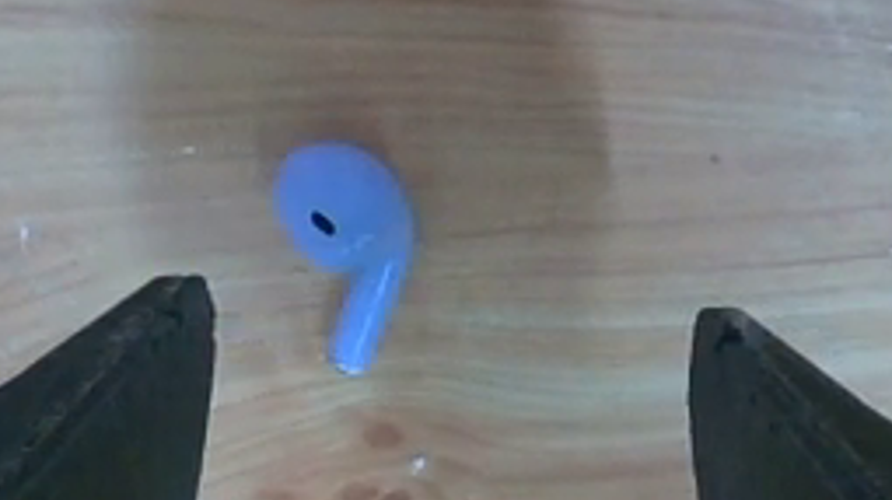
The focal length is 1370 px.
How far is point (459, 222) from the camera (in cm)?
17.7
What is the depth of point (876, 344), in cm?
18.5
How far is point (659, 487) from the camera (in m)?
0.195
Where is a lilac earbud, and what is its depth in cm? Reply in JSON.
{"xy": [344, 211], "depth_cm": 16.7}
